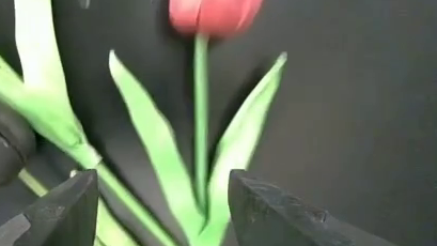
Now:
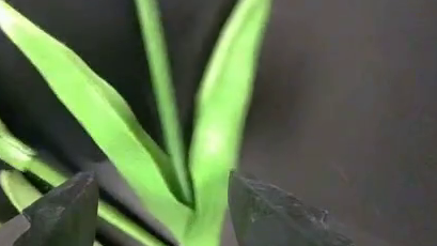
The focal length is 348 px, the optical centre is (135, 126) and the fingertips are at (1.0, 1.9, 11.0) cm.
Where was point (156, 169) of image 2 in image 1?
[188, 184]
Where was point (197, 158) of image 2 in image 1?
[215, 180]
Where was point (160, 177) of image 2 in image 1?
[189, 190]
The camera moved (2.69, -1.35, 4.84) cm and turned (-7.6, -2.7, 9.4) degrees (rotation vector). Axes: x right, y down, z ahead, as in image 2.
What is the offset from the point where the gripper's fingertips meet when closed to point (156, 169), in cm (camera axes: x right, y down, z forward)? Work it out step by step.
In image 1: (188, 184)
Lens distortion: small
Without the rotation = (188, 184) rotated by (7.6, 2.7, -9.4) degrees = (209, 127)
Shift in x = 209 - 156 = 53 px
Pixels from centre = 209 - 135 = 74 px
Depth = (focal length * move right - pixels from centre * move ahead) / shift = (348 * 2.69 - 74 * 4.84) / 53 = (936.12 - 358.16) / 53 = 577.96 / 53 = 10.9 cm
Right of the camera = (x - centre x) * depth / focal length = (156 - 135) * 10.9 / 348 = 0.7 cm
Down from the camera = (y - centre y) * depth / focal length = (169 - 126) * 10.9 / 348 = 1.3 cm
Offset = (right, down, depth) - fingertips = (0.7, 1.3, 10.9) - (1.0, 1.9, 11.0) = (-0.3, -0.6, -0.1) cm
Between the fingers? yes
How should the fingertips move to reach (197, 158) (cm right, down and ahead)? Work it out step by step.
In image 1: (215, 180)
Lens distortion: small
Without the rotation = (215, 180) rotated by (7.6, 2.7, -9.4) degrees = (236, 119)
Shift in x = 236 - 197 = 39 px
Pixels from centre = 236 - 135 = 101 px
Depth = (focal length * move right - pixels from centre * move ahead) / shift = (348 * 2.69 - 101 * 4.84) / 39 = (936.12 - 488.84) / 39 = 447.28 / 39 = 11.5 cm
Right of the camera = (x - centre x) * depth / focal length = (197 - 135) * 11.5 / 348 = 2.0 cm
Down from the camera = (y - centre y) * depth / focal length = (158 - 126) * 11.5 / 348 = 1.1 cm
Offset = (right, down, depth) - fingertips = (2.0, 1.1, 11.5) - (1.0, 1.9, 11.0) = (1.0, -0.8, 0.5) cm
Between the fingers? maybe
